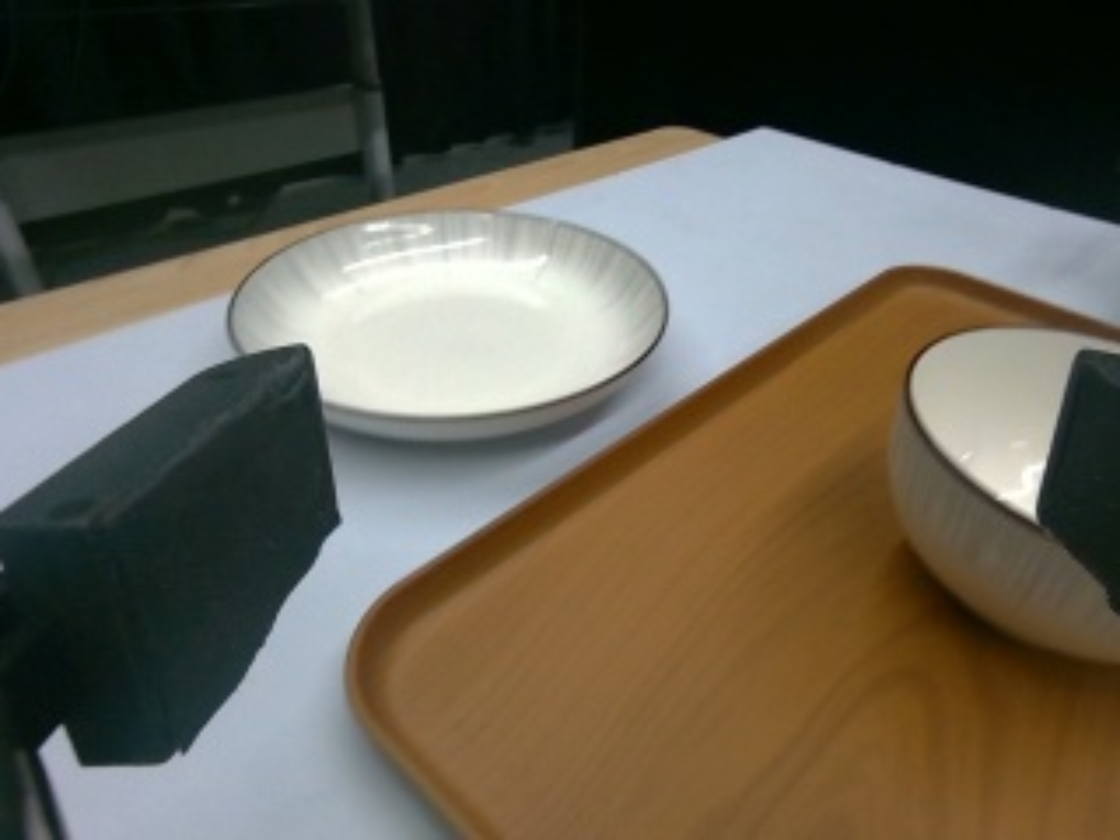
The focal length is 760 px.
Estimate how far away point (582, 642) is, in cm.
22.0
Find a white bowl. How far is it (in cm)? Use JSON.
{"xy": [477, 316], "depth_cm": 36.1}
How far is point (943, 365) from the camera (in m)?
0.247
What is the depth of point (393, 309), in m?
0.360
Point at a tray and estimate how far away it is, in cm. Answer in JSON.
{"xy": [680, 663], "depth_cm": 21.6}
